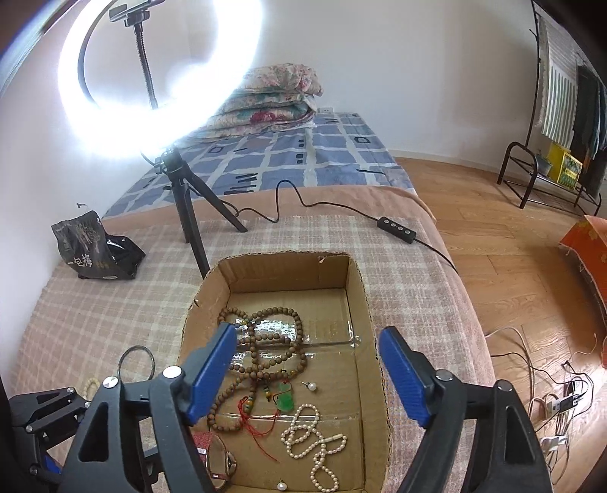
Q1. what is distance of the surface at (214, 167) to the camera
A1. Around 26.9 inches.

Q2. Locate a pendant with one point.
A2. (285, 400)

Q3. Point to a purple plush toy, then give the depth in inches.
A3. I can't spot any purple plush toy.

